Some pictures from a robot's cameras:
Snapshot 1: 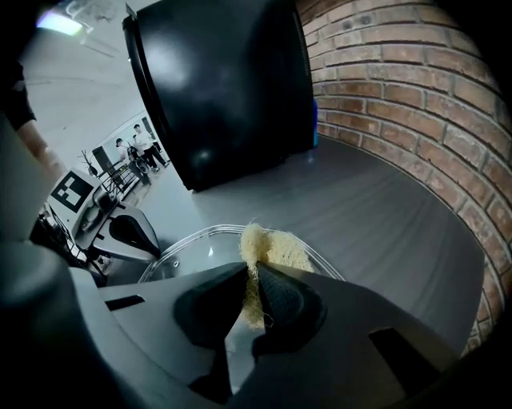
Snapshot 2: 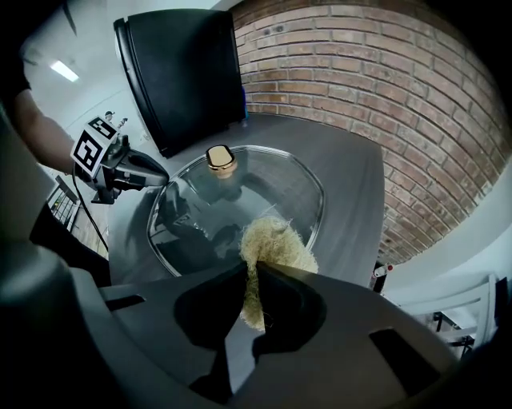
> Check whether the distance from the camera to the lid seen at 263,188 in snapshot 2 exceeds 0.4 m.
no
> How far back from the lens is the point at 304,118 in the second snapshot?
roughly 0.488 m
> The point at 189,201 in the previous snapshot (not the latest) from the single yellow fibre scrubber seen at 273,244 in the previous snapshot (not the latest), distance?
roughly 0.251 m
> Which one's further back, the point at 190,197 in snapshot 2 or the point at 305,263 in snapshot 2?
the point at 190,197 in snapshot 2
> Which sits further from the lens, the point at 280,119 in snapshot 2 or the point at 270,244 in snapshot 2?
the point at 280,119 in snapshot 2
